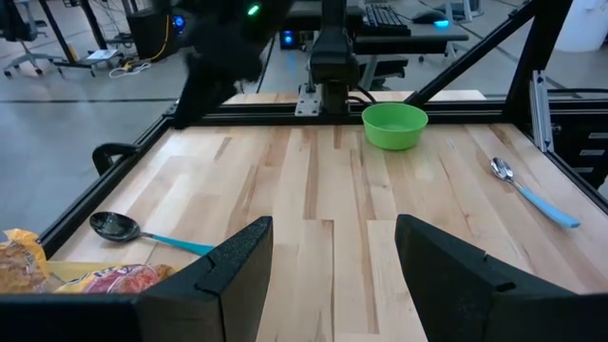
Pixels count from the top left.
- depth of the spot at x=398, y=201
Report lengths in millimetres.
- Estimated at 447 millimetres.
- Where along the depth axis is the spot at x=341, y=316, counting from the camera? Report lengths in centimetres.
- The camera is 31.2 centimetres from the spot at x=341, y=316.
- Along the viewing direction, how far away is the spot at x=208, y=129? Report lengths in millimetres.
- About 661 millimetres from the camera.
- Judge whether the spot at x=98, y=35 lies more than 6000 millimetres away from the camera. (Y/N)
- N.
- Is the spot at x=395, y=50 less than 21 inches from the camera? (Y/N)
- N.
